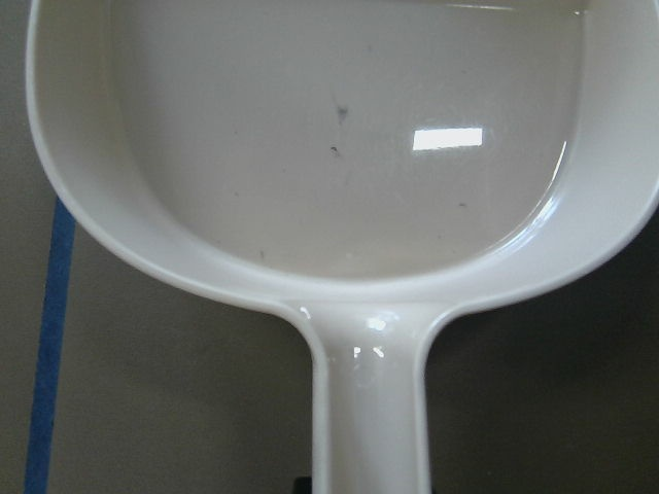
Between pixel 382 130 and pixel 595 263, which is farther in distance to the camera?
pixel 382 130

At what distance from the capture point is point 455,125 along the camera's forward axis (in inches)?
8.04

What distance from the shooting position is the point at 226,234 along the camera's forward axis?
0.20 metres

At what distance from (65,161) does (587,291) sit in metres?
0.21

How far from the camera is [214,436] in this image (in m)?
0.20

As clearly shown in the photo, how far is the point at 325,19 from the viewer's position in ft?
0.68

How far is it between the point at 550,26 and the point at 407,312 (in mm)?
156

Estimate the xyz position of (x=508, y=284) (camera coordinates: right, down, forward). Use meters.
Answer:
(0.060, 0.012, 0.162)

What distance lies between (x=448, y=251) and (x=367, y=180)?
45 mm

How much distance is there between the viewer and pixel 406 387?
4.92 inches

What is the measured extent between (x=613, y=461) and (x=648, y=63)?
0.16 m

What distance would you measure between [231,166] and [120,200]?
0.147 feet

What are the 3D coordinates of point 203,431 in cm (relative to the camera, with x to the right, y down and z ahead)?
(-5.3, 7.7, 20.1)

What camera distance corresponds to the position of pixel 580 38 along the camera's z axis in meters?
0.21

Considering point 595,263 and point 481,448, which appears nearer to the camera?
point 595,263

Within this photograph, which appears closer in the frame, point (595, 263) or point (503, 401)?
point (595, 263)

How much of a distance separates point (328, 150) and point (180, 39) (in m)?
0.08

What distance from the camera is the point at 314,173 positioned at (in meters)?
0.20

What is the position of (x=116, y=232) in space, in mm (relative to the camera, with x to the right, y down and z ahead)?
(-72, -6, 161)

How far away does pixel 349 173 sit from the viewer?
20.1 centimetres

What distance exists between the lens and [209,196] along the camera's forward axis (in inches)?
7.81
